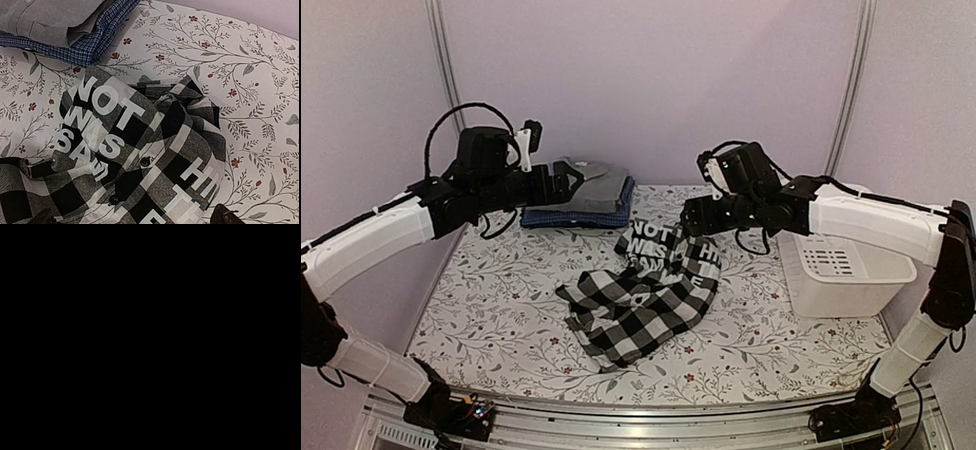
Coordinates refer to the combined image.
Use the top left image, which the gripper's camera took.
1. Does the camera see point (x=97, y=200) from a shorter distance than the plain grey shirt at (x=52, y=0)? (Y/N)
Y.
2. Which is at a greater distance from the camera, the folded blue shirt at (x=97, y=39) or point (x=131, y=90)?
The folded blue shirt at (x=97, y=39).
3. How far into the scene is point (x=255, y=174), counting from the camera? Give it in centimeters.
28.2cm.
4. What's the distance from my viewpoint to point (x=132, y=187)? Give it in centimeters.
25.6cm.
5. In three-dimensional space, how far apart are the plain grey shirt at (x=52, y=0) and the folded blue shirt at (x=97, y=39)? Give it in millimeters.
116mm.
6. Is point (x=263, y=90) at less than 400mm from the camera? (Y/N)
Y.
